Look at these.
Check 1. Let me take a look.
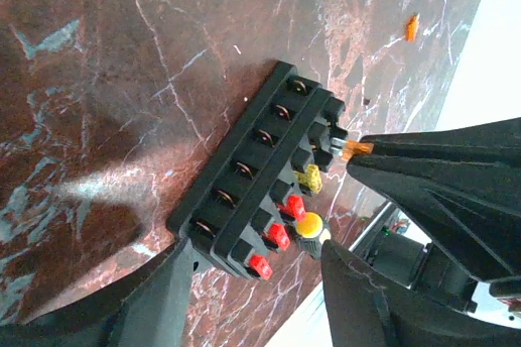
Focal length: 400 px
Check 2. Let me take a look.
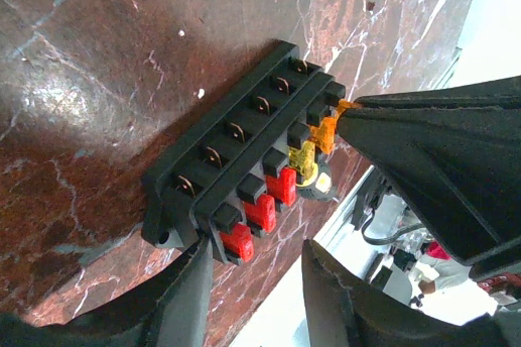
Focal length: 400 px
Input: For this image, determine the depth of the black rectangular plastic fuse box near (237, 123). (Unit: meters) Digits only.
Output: 0.151
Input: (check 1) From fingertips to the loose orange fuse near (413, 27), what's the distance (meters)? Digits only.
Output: 0.276
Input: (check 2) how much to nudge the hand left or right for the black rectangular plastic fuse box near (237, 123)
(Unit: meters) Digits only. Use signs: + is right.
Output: -0.002
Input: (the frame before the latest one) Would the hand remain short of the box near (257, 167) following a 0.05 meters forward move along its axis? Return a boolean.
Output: false
